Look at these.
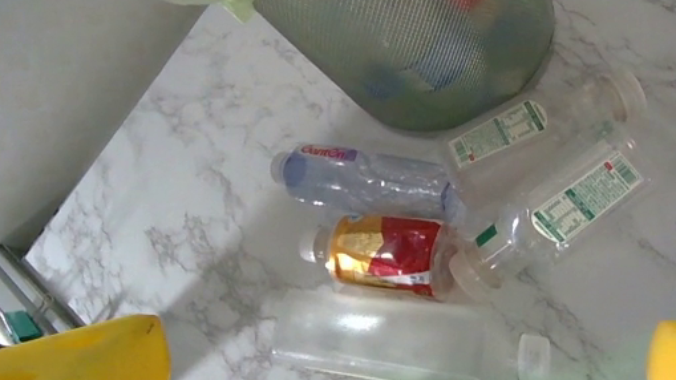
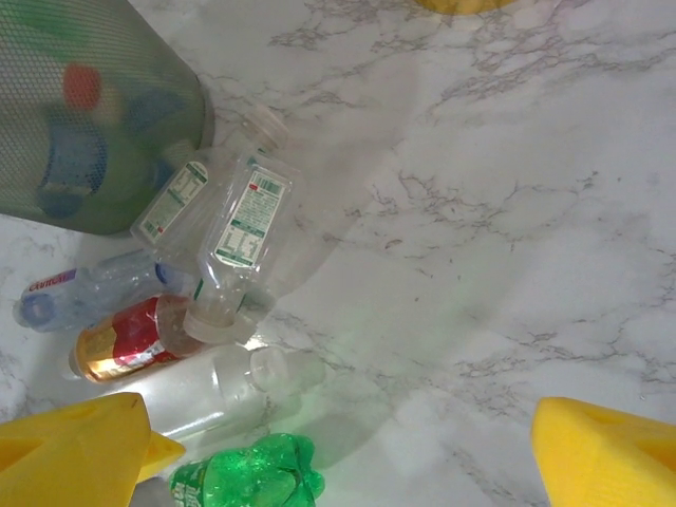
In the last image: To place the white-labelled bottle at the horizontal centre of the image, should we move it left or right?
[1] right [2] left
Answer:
[1] right
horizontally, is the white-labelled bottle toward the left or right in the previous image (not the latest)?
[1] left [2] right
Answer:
[2] right
